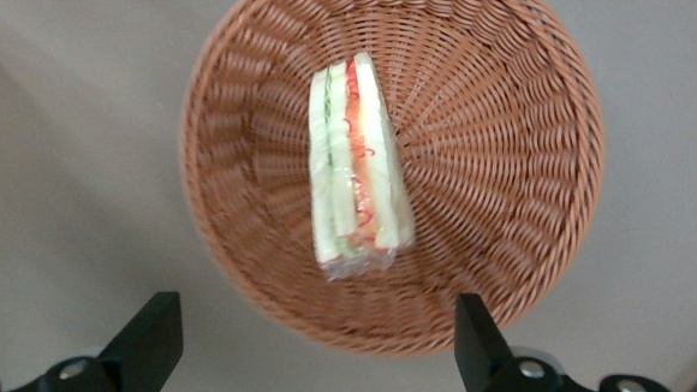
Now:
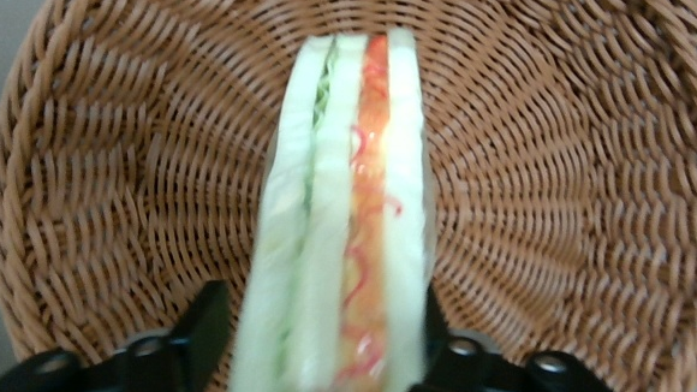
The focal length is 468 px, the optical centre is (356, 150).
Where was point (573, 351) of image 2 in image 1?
[533, 207]
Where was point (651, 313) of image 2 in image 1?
[564, 169]
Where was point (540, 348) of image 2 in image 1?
[516, 210]
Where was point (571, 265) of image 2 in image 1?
[520, 154]
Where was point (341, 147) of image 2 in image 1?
[340, 131]
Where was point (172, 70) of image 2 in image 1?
[252, 114]
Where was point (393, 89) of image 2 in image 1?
[361, 91]
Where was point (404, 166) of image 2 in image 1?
[372, 131]
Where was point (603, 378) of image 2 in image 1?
[548, 216]
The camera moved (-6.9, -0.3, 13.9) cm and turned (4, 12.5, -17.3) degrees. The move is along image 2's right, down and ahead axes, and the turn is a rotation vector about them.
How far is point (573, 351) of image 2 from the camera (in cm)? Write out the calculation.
Same point in image 1: (533, 207)
Lens distortion: small
With the camera's turn undone = (533, 207) rotated by (-4, -12.5, 17.3) degrees = (398, 270)
Shift in x = 398 - 573 = -175 px
Pixels from centre = 398 - 356 = 42 px
Depth = (focal length * move right - pixels from centre * move ahead) / shift = (468 * (-6.9) - 42 * 13.9) / (-175) = (-3229.2 - 583.8) / (-175) = -3813 / (-175) = 21.8 cm
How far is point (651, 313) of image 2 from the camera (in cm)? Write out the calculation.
Same point in image 1: (564, 169)
Lens distortion: small
With the camera's turn undone = (564, 169) rotated by (-4, -12.5, 17.3) degrees = (435, 242)
Shift in x = 435 - 651 = -216 px
Pixels from centre = 435 - 356 = 79 px
Depth = (focal length * move right - pixels from centre * move ahead) / shift = (468 * (-6.9) - 79 * 13.9) / (-216) = (-3229.2 - 1098.1) / (-216) = -4327.3 / (-216) = 20.0 cm
